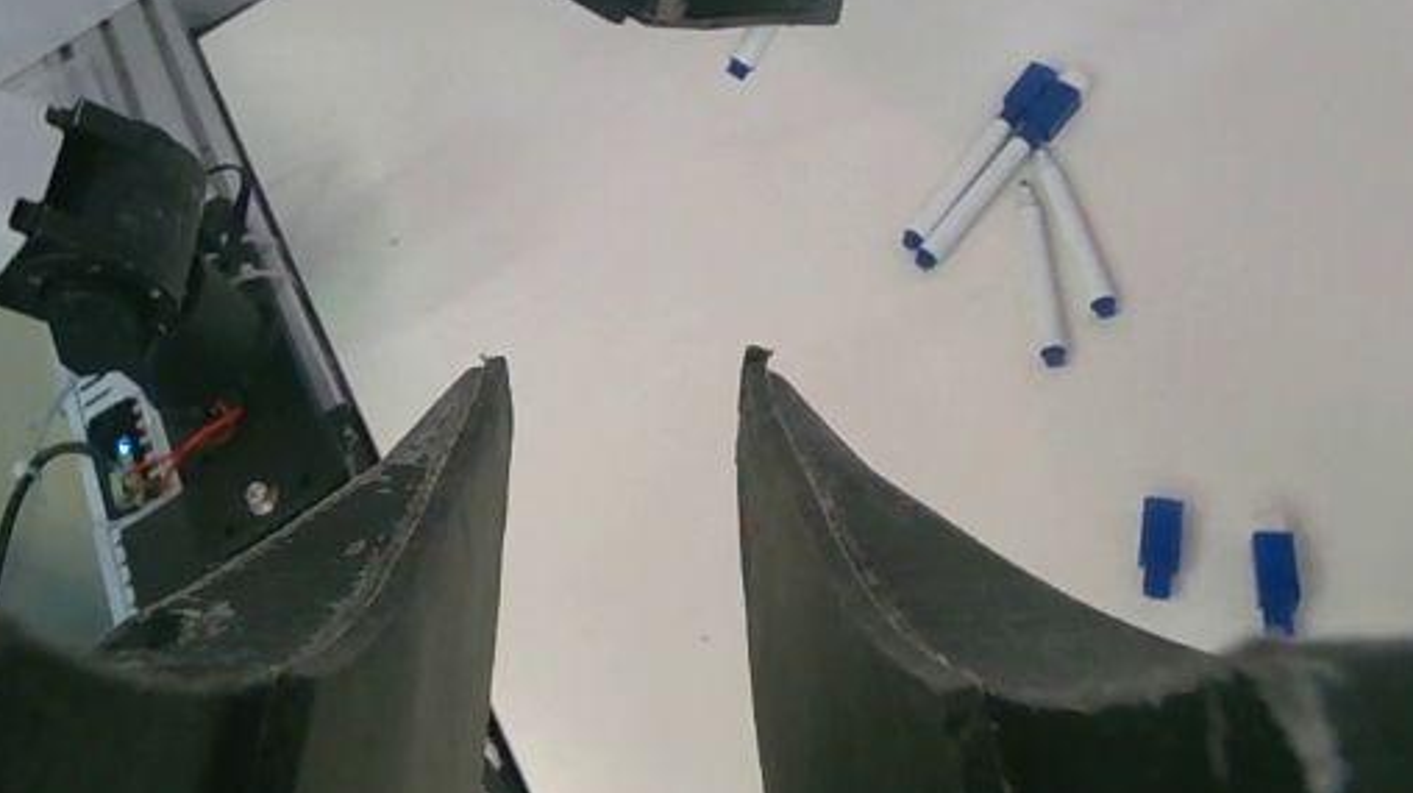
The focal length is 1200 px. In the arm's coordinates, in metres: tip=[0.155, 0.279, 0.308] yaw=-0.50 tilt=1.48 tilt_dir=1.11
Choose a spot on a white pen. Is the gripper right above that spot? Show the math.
White pen: pixel (1047, 173)
Going straight down, the gripper lands at: (911, 785)
Offset right in the picture ~ 0.083 m
Offset up in the picture ~ 0.233 m
Picture right, in the arm's axes = (cos(yaw), sin(yaw)) = (cos(-0.50), sin(-0.50)) = (0.878, -0.479)
Picture up, in the arm's axes = (-sin(yaw), cos(yaw)) = (0.479, 0.878)
Move = offset right * picture right + offset up * picture up = 0.083 * (0.878, -0.479) + 0.233 * (0.479, 0.878) = (0.184, 0.165) m
Goal = tip + move = (0.155, 0.279) + (0.184, 0.165) = (0.339, 0.444) m
Length of the move = sqrt(0.184**2 + 0.165**2) = 0.247 m
Lined up (within 0.02 m)? 0.247 >= 0.02, so no
